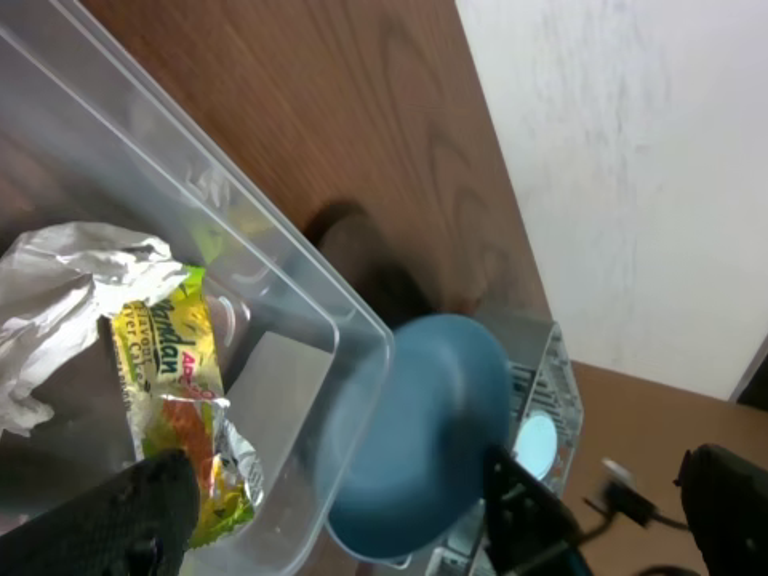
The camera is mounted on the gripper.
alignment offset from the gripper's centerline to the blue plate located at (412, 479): Left by 2.1 centimetres, down by 28.0 centimetres
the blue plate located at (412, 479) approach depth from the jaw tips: 26.7 centimetres
